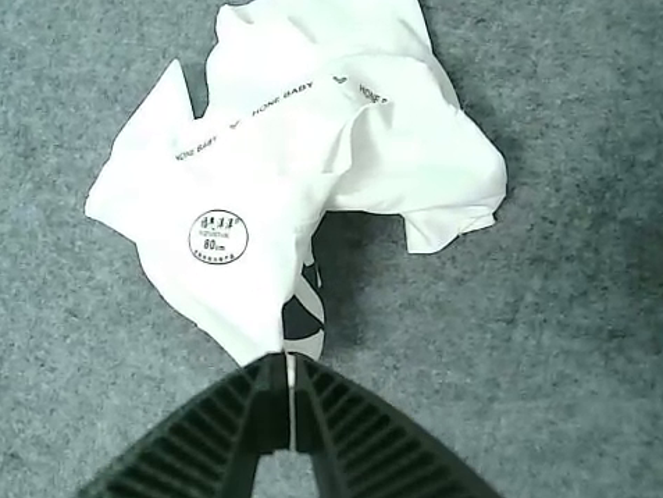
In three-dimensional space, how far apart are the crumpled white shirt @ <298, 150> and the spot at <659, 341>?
0.175m.

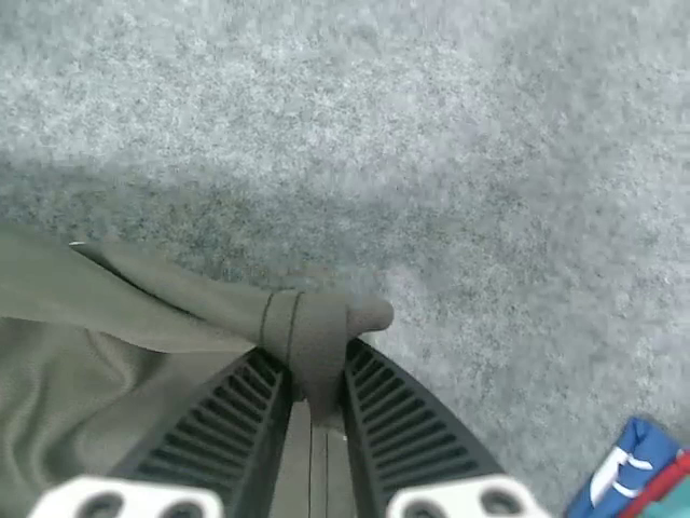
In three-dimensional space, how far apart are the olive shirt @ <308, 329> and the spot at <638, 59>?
0.221m.

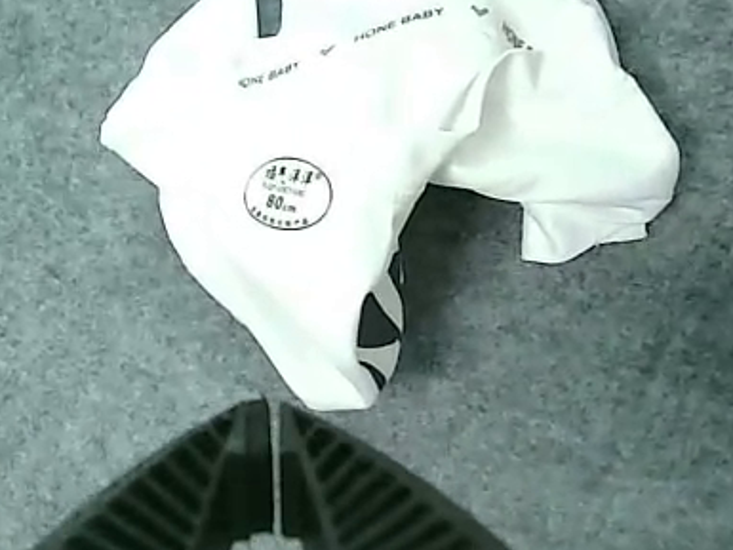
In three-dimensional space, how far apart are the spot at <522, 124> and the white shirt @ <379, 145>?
0.051m.

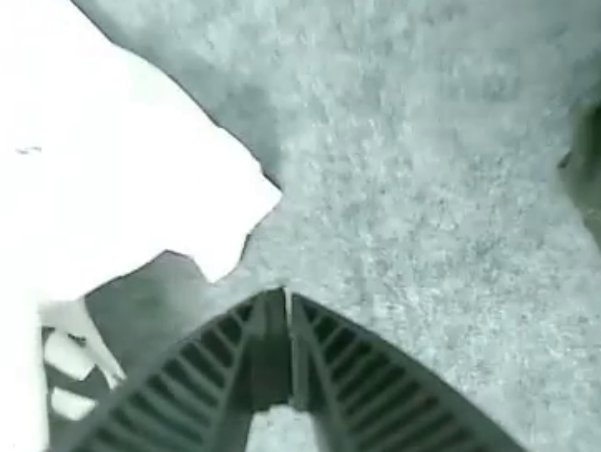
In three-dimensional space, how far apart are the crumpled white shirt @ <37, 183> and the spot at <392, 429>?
0.169m.

